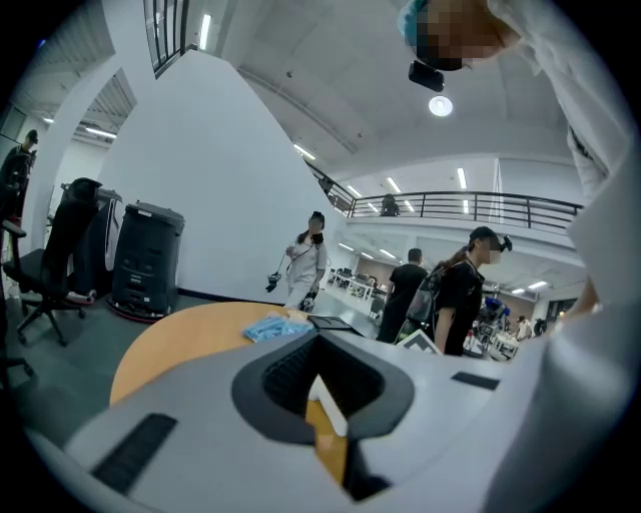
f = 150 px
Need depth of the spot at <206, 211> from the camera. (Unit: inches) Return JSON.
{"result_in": 57.4}

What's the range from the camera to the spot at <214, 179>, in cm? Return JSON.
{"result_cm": 142.0}

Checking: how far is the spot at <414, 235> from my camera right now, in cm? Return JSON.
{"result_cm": 310.3}

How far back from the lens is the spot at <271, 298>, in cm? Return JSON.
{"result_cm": 227.2}

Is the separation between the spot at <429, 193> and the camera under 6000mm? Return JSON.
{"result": true}

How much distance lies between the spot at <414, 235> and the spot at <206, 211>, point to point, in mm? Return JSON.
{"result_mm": 3797}

